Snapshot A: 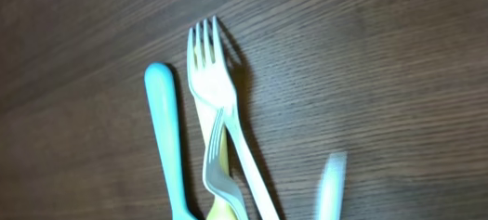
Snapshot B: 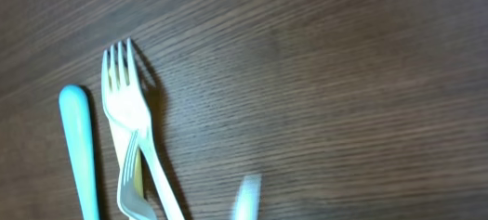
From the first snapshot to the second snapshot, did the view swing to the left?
no

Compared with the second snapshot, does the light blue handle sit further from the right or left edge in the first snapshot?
left

